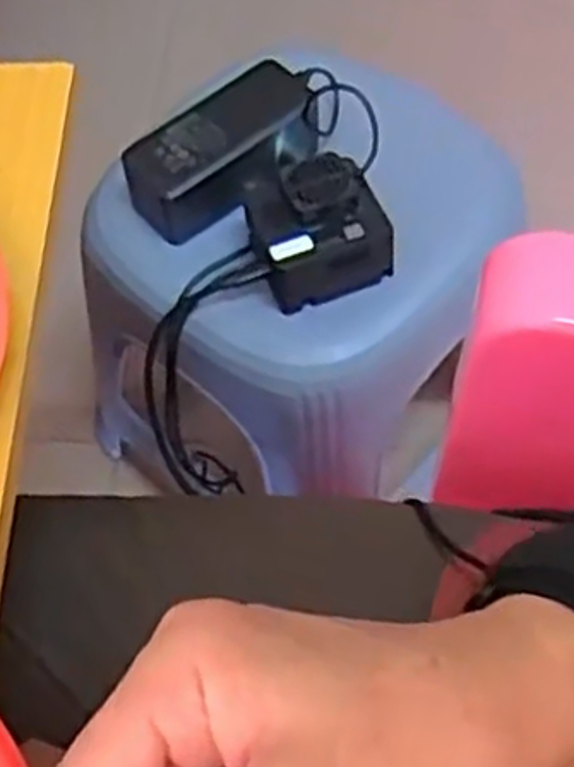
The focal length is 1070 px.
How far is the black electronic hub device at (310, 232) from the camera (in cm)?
67.3
